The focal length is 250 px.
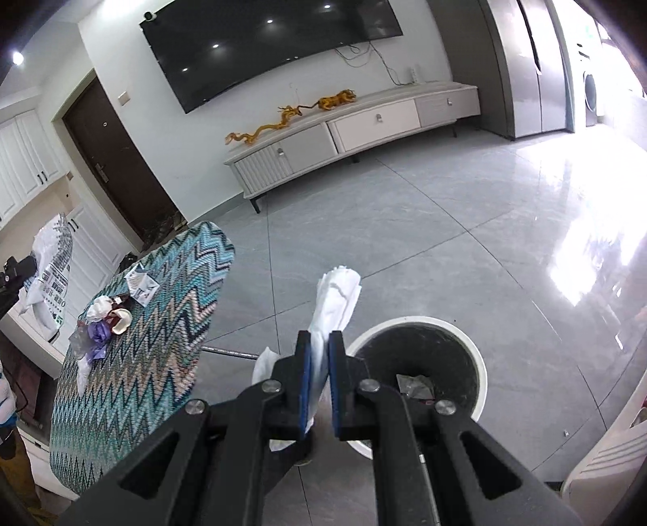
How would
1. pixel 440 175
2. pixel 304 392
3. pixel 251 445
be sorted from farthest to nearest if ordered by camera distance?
1. pixel 440 175
2. pixel 304 392
3. pixel 251 445

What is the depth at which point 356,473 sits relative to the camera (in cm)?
44.3

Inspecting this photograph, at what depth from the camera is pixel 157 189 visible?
2044mm

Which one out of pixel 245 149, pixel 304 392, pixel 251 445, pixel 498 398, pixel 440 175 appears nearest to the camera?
pixel 251 445

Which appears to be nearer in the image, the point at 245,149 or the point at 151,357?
the point at 151,357

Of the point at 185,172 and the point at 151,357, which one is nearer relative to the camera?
the point at 151,357

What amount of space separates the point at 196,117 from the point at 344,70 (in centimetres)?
103.5

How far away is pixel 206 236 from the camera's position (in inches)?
17.63

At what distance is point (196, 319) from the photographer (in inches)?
11.83

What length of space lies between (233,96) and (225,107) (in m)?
0.086

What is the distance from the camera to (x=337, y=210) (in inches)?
48.10

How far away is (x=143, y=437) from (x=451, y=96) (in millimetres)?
2013

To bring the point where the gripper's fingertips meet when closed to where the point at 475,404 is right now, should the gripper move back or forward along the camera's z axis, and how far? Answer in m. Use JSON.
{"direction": "forward", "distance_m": 0.138}

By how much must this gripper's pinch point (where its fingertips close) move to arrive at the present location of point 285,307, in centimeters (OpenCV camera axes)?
(-12.9, 9.2, 77.1)

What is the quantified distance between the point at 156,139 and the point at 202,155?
39.5 centimetres

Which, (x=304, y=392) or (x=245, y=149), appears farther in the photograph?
(x=245, y=149)

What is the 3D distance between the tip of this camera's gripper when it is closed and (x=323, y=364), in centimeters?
2.0

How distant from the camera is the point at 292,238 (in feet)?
3.900

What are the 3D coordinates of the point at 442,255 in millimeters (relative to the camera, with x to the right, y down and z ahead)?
(426, -60, 795)

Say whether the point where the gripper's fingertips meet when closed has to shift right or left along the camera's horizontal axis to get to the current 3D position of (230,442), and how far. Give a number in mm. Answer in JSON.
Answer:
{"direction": "left", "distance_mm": 26}

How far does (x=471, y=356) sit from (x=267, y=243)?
3.577ft

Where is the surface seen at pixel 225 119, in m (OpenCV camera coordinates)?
(-0.616, -1.000, 1.312)

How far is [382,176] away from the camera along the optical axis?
1305 mm

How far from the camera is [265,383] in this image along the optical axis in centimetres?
8.0

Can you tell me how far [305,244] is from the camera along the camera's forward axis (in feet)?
3.658

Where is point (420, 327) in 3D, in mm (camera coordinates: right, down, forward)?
(172, 94, 393)

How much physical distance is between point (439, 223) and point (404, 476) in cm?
100.1
